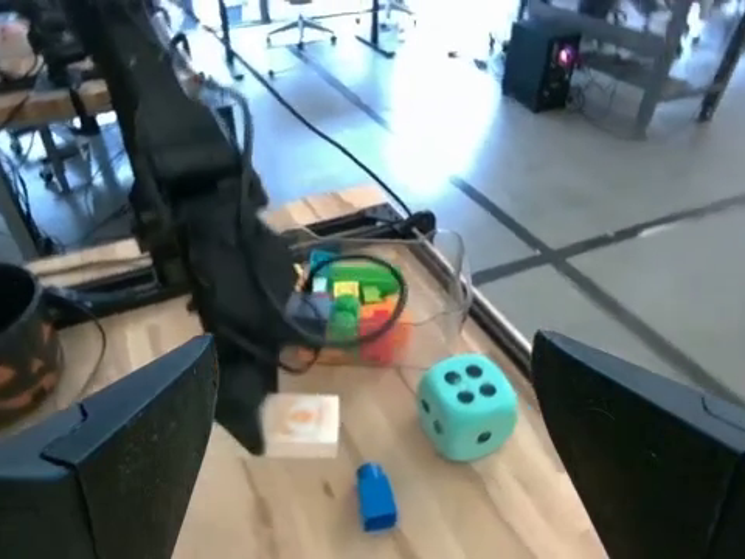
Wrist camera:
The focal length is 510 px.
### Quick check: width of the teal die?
10.3 centimetres

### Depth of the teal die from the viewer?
51.1 centimetres

